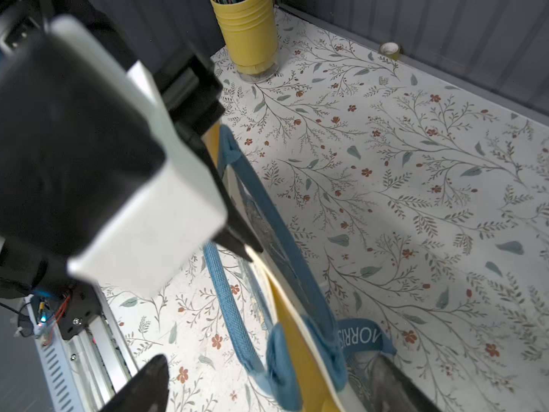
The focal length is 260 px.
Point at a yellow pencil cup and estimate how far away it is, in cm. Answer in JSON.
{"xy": [246, 19], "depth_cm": 46.0}
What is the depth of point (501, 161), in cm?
39.7
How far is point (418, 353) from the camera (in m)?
0.322
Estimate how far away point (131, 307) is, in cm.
42.7
